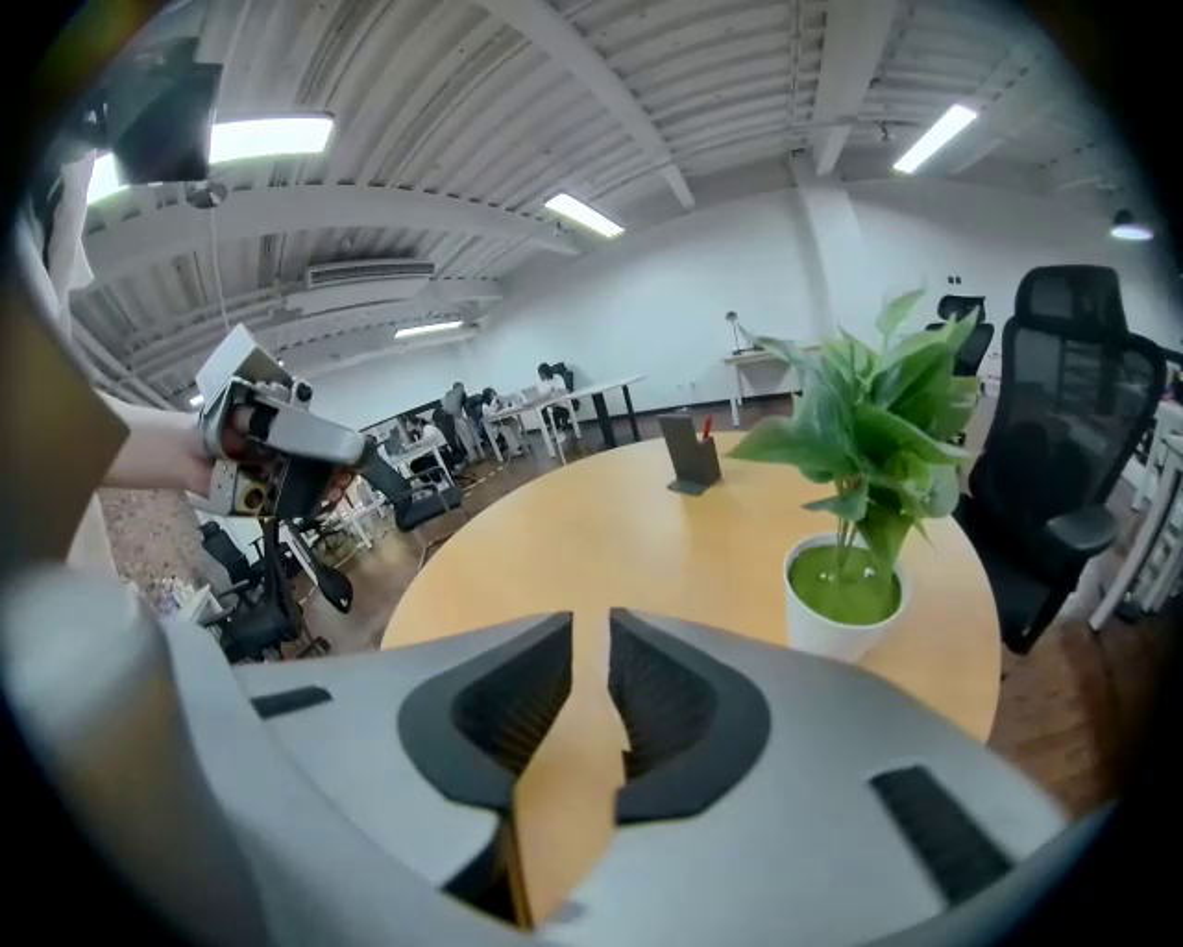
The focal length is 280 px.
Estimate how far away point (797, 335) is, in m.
2.79
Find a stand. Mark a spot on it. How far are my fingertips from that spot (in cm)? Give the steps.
Where the fingertips would meet: pixel (570, 602), depth ≈ 10.7 cm
Stand: pixel (694, 454), depth ≈ 51.7 cm
Ahead = object depth − fingertip depth = 51.7 − 10.7 = 41.0 cm
Right of the fingertips ≈ 21.2 cm
Down from the fingertips ≈ -8.6 cm
Distance = √(ahead² + right² + down²) = √(41.0² + 21.2² + (-8.6)²) = 47.0 cm
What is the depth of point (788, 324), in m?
2.79
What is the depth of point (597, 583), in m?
0.39
